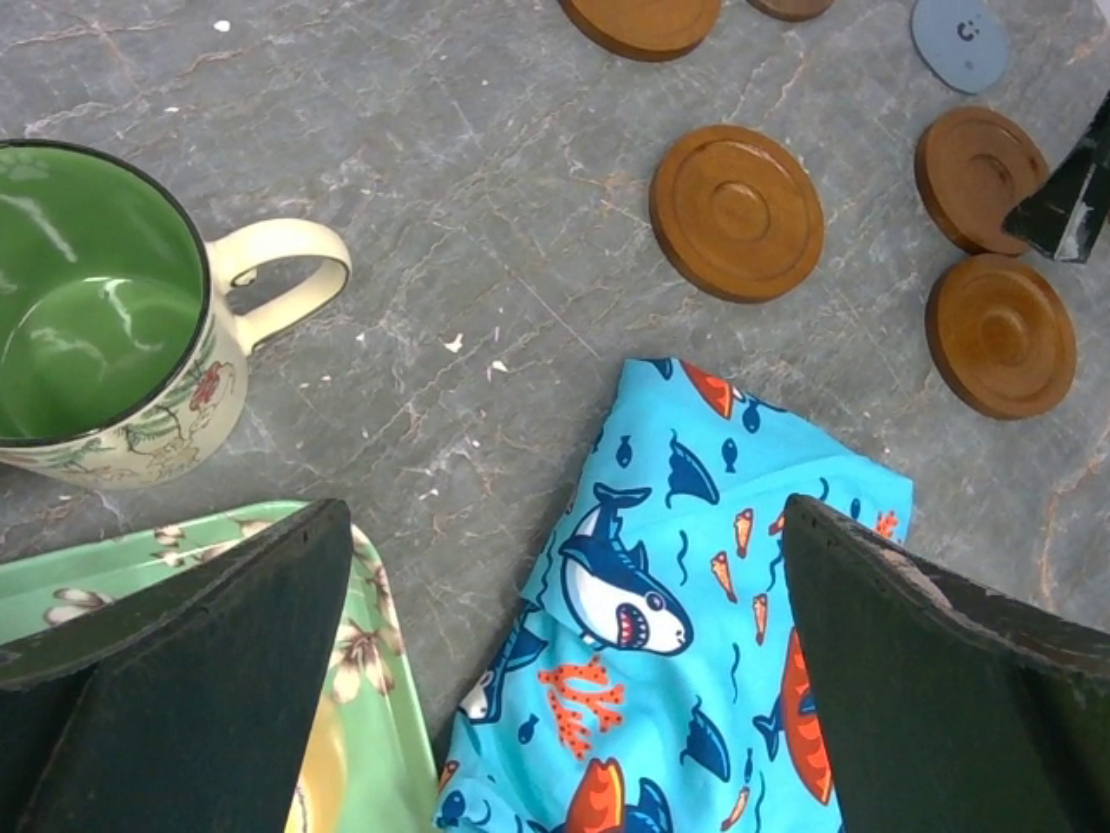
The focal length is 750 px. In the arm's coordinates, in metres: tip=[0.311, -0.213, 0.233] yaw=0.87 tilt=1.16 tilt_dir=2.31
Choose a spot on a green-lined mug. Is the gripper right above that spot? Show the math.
Green-lined mug: at (42, 330)
Where the gripper would land: (439, 576)
Error right in the image ≈ -0.174 m
Error up in the image ≈ 0.099 m
Image right, in the arm's axes = (cos(yaw), sin(yaw)) = (cos(0.87), sin(0.87)) = (0.645, 0.764)
Image up, in the arm's axes = (-sin(yaw), cos(yaw)) = (-0.764, 0.645)
Move = error right * image right + error up * image up = -0.174 * (0.645, 0.764) + 0.099 * (-0.764, 0.645) = (-0.188, -0.069) m
Target = tip + move = (0.311, -0.213) + (-0.188, -0.069) = (0.123, -0.282) m
Length of the move = sqrt((-0.188)^2 + (-0.069)^2) = 0.200 m
Lined up (within 0.02 m)? 0.200 >= 0.02, so no
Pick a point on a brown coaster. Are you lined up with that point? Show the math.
Brown coaster: at (736, 203)
Where the gripper would land: (439, 576)
Error right in the image ≈ 0.164 m
Error up in the image ≈ 0.215 m
Image right, in the arm's axes = (cos(yaw), sin(yaw)) = (cos(0.87), sin(0.87)) = (0.645, 0.764)
Image up, in the arm's axes = (-sin(yaw), cos(yaw)) = (-0.764, 0.645)
Move = error right * image right + error up * image up = 0.164 * (0.645, 0.764) + 0.215 * (-0.764, 0.645) = (-0.058, 0.264) m
Target = tip + move = (0.311, -0.213) + (-0.058, 0.264) = (0.253, 0.051) m
Length of the move = sqrt((-0.058)^2 + 0.264^2) = 0.270 m
Lined up (within 0.02 m)? 0.270 >= 0.02, so no
